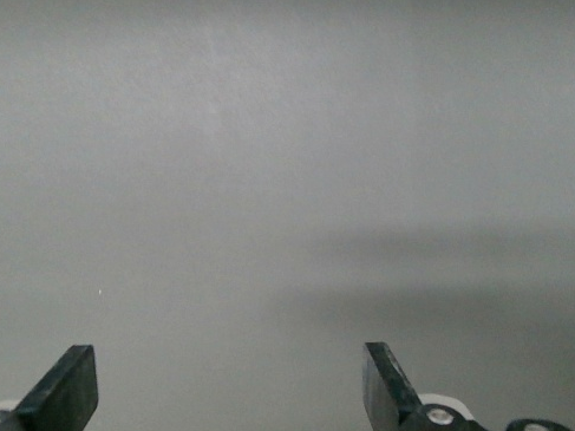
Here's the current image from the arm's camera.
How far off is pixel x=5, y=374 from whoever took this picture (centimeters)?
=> 55.5 centimeters
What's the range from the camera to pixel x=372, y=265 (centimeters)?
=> 50.1 centimeters
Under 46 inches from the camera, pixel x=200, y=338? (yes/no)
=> yes
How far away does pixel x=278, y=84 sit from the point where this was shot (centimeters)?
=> 47.8 centimeters
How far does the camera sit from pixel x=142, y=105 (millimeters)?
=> 490 millimeters
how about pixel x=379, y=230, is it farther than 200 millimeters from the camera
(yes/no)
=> yes
